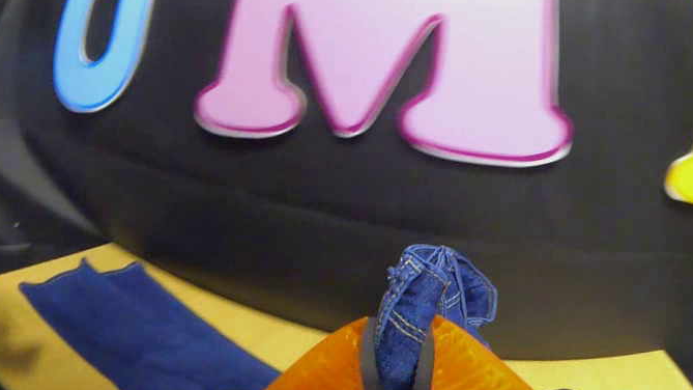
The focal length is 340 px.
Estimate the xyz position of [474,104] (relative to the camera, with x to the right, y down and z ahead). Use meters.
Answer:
(0.116, -0.093, 0.273)

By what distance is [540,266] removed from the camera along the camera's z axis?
31.0cm

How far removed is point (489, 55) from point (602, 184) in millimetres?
184

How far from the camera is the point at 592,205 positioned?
26.9cm

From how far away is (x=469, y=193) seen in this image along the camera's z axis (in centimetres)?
30.8

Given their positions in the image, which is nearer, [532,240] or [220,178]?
[532,240]

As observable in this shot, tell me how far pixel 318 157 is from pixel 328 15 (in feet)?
0.554

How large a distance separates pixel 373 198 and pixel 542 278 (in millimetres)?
217

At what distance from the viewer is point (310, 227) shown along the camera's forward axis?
0.386 m

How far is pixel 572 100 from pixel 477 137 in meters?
0.103

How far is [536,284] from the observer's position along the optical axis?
319mm

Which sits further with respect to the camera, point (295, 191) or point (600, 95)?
point (295, 191)

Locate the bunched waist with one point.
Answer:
(436, 290)

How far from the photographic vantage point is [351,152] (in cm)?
33.5

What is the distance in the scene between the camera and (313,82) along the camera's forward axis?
31.8 cm

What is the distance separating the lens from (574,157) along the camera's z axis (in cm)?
25.9

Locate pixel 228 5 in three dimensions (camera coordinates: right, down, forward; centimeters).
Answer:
(-15.0, -24.9, 31.9)
